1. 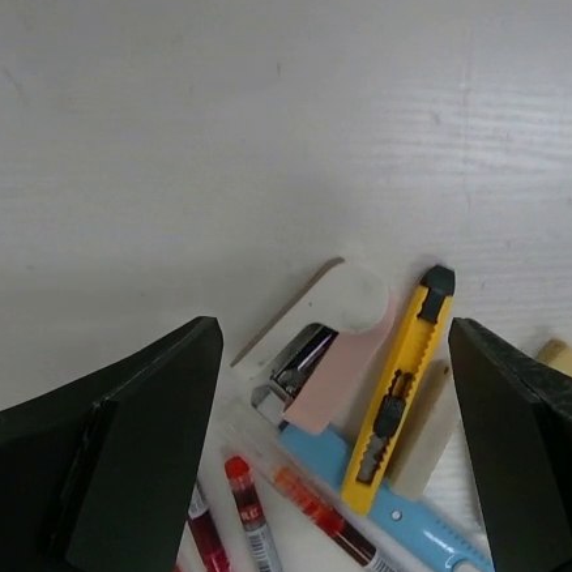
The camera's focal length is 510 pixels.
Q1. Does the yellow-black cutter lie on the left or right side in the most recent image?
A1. right

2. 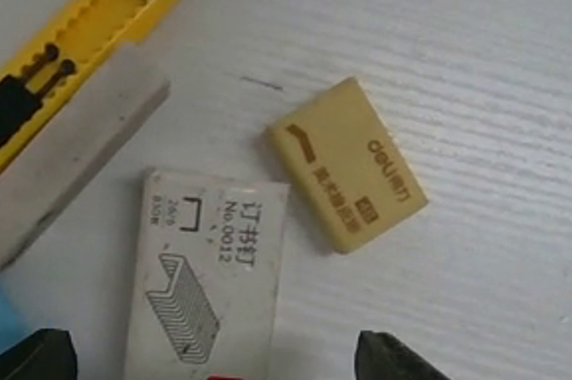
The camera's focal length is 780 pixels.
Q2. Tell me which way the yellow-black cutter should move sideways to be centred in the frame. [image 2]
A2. right

